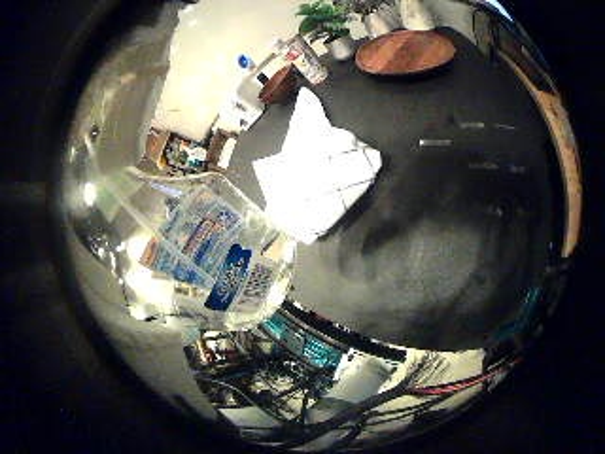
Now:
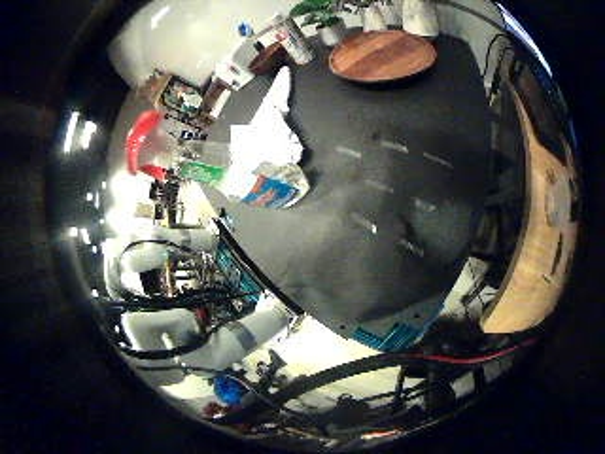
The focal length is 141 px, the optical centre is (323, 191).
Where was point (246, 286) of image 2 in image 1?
[316, 352]
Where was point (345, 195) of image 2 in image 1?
[459, 186]
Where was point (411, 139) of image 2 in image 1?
[480, 115]
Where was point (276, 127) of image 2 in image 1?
[333, 136]
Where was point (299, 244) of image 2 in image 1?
[419, 276]
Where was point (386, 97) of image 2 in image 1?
[434, 84]
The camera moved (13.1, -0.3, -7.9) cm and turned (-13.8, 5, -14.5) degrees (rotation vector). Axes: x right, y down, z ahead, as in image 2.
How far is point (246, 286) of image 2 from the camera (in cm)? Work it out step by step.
Same point in image 1: (316, 352)
Lens distortion: too large to triangulate
Depth by eye ~ 41.5 cm
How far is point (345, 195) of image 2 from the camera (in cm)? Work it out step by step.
Same point in image 1: (459, 186)
Lens distortion: too large to triangulate
Depth by eye ~ 23.9 cm
